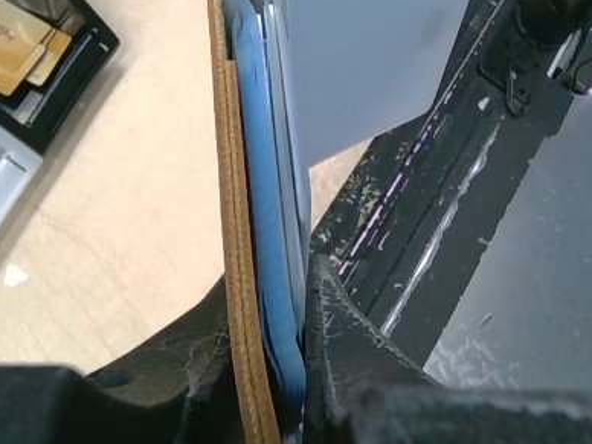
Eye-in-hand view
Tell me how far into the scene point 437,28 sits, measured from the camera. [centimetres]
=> Close to 15.3 centimetres.
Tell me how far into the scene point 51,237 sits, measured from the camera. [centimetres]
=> Close to 48.9 centimetres.
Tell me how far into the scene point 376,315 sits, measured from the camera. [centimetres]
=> Close to 53.7 centimetres.
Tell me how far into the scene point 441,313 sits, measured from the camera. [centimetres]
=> Close to 54.9 centimetres.
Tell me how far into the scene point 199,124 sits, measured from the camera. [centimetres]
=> Close to 53.6 centimetres.
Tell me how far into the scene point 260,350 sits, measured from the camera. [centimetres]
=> Close to 7.9 centimetres.
